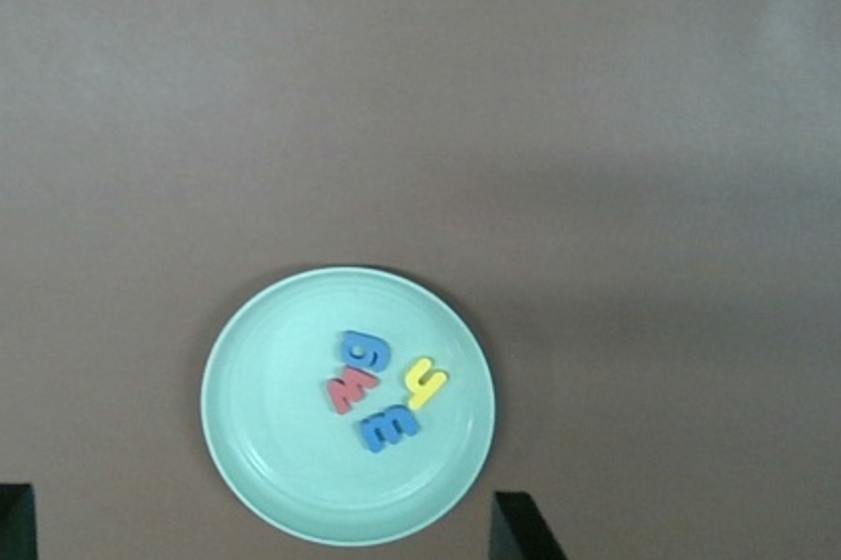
(1) how far do I still have to push forward to be even with the blue plate at pixel (335,479)
Use inches. Number only.
Solution: 15.0
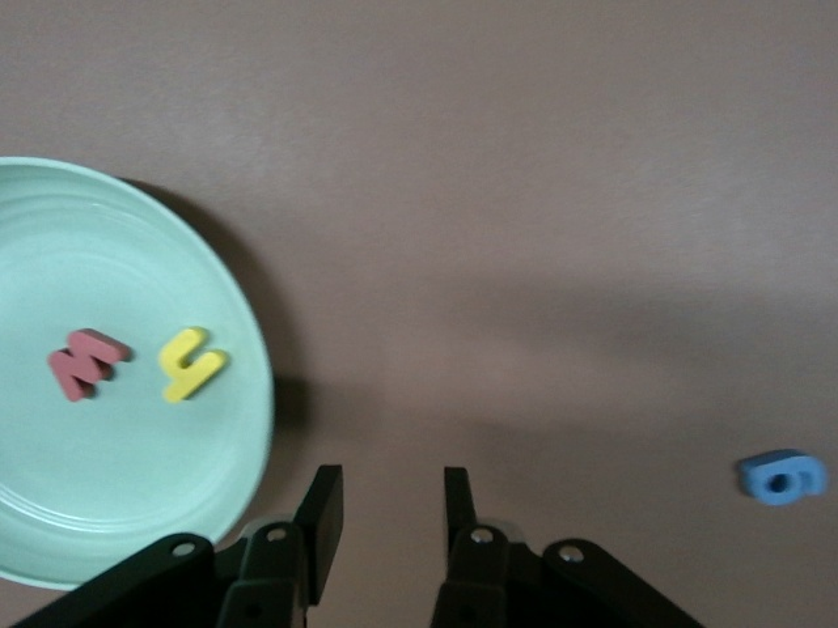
(2) how far do I still have to push forward to be even with the round pale mint-green plate at pixel (118,470)
Use inches. Number only.
Solution: 3.4
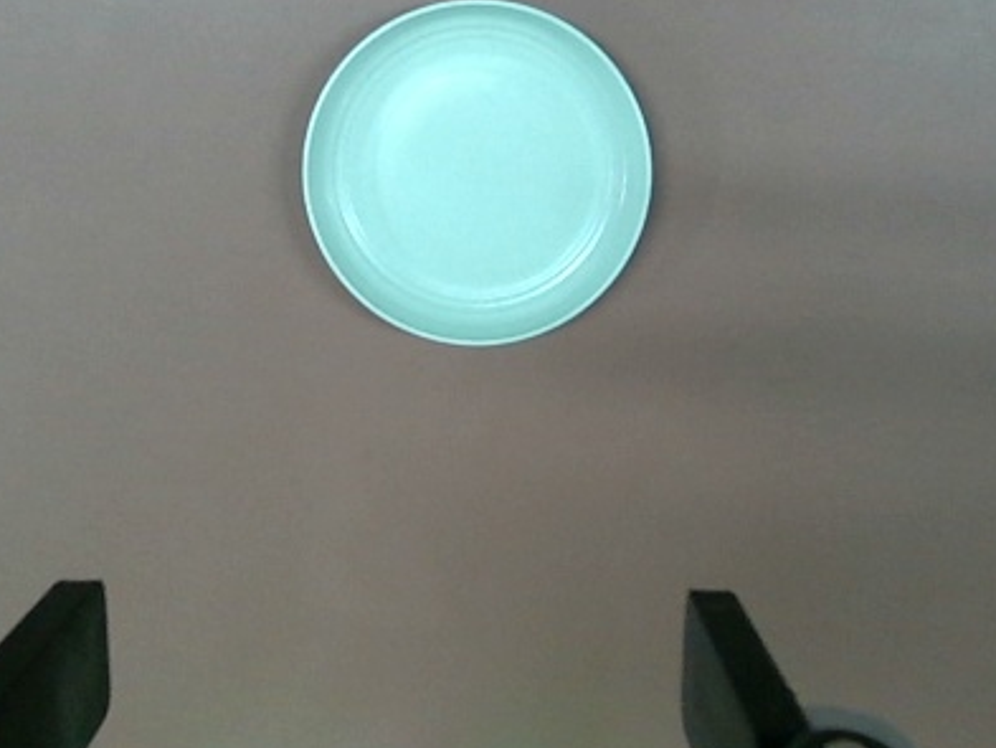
(3) how far do I still have to push forward to be even with the round pale mint-green plate at pixel (477,143)
Use inches. Number only.
Solution: 16.8
